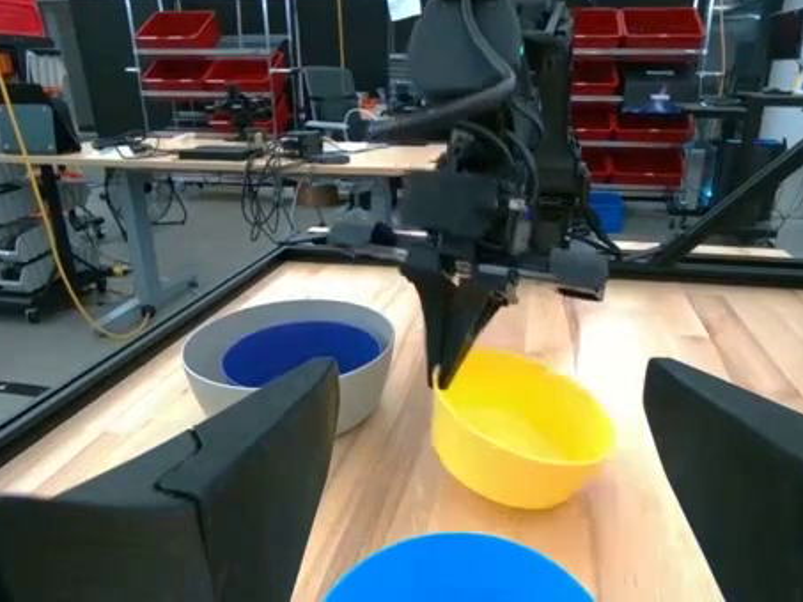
### Which way should the yellow bowl located at <529, 459> be pushed to move it toward the nearest side edge of the photo, right or left?
Right.

### If you had to point to where the yellow bowl located at <529, 459> is, would you point right or left of centre?
Right.

